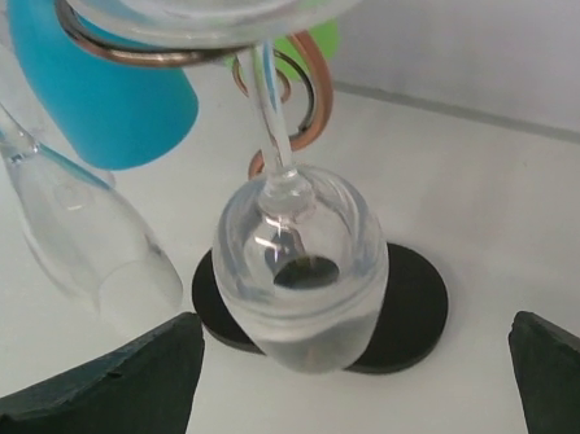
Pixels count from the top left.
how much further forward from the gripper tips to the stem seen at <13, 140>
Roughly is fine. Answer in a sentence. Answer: The along-axis distance from the fingertips to the stem seen at <13, 140> works out to 0.08 m.
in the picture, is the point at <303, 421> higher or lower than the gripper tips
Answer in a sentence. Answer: The point at <303, 421> is lower in the picture.
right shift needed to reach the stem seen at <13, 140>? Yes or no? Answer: no
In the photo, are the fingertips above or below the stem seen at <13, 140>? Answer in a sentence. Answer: The fingertips appear below the stem seen at <13, 140> in the photo.
